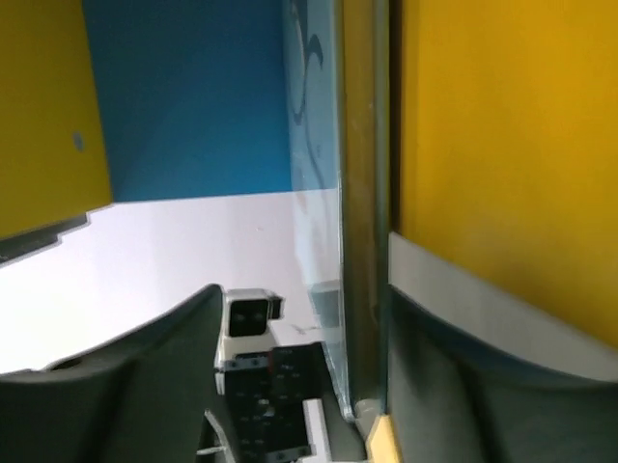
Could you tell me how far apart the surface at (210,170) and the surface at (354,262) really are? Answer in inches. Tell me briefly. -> Approximately 5.0 inches.
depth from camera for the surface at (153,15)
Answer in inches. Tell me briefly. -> 7.5 inches or so.
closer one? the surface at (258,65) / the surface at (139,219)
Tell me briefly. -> The closer one is the surface at (258,65).
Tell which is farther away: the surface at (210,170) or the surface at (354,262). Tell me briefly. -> I'd go with the surface at (210,170).
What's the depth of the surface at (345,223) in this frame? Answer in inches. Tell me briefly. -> Maybe 4.3 inches.
